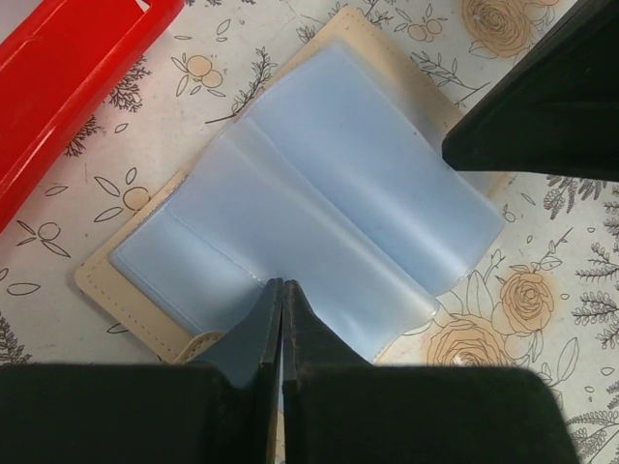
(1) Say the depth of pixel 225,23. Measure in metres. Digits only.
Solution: 0.176
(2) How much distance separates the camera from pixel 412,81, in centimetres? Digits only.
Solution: 19.4
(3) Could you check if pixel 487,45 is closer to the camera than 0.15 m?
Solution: No.
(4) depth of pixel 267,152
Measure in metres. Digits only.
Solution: 0.158
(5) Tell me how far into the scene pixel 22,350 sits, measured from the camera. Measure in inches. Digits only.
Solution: 5.2
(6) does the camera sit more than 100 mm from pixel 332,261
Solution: Yes.
